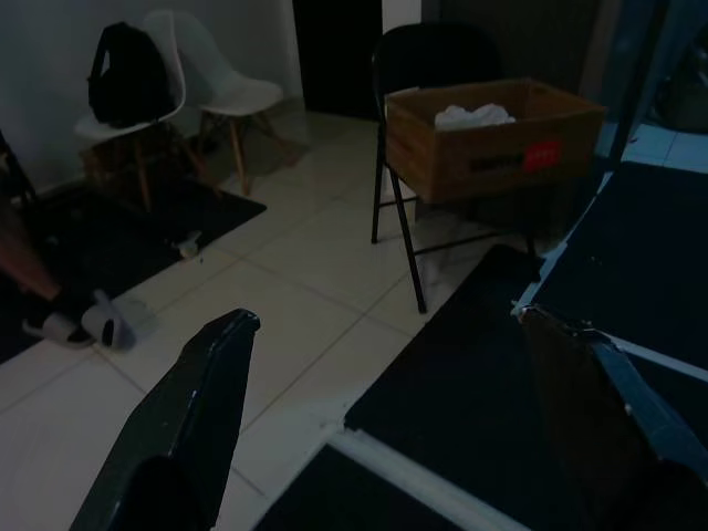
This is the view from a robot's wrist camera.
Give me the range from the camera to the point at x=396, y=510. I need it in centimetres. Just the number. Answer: 89.3
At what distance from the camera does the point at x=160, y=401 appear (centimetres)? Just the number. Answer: 7.4
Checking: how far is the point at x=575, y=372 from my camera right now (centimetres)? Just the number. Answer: 8.3
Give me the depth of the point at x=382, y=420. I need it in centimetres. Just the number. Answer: 104.3
